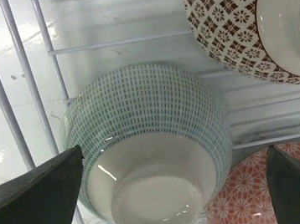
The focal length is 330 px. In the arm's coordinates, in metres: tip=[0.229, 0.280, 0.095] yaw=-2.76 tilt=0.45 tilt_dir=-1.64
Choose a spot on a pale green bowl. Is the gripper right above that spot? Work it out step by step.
Pale green bowl: pixel (149, 144)
Spot straight below the gripper: (166, 139)
Offset right in the picture ≈ -0.008 m
Offset up in the picture ≈ -0.002 m
Picture right, in the arm's axes = (cos(yaw), sin(yaw)) = (cos(-2.76), sin(-2.76)) = (-0.928, -0.372)
Picture up, in the arm's axes = (-sin(yaw), cos(yaw)) = (0.372, -0.928)
Move = offset right × picture right + offset up × picture up = -0.008 × (-0.928, -0.372) + (-0.002) × (0.372, -0.928) = (0.007, 0.005) m
New position = tip + move = (0.229, 0.280) + (0.007, 0.005) = (0.236, 0.285) m
Distance to move = √(0.007² + 0.005²) = 0.009 m
Lined up (within 0.02 m)? 0.009 < 0.02, so yes
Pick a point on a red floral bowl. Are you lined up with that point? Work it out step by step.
Red floral bowl: pixel (262, 203)
Spot straight below the gripper: (166, 139)
Offset right in the picture ≈ 0.065 m
Offset up in the picture ≈ -0.066 m
Picture right, in the arm's axes = (cos(yaw), sin(yaw)) = (cos(-2.76), sin(-2.76)) = (-0.928, -0.372)
Picture up, in the arm's axes = (-sin(yaw), cos(yaw)) = (0.372, -0.928)
Move = offset right × picture right + offset up × picture up = 0.065 × (-0.928, -0.372) + (-0.066) × (0.372, -0.928) = (-0.085, 0.037) m
New position = tip + move = (0.229, 0.280) + (-0.085, 0.037) = (0.144, 0.317) m
Distance to move = √((-0.085)² + 0.037²) = 0.093 m
Lined up (within 0.02 m)? 0.093 ≥ 0.02, so no
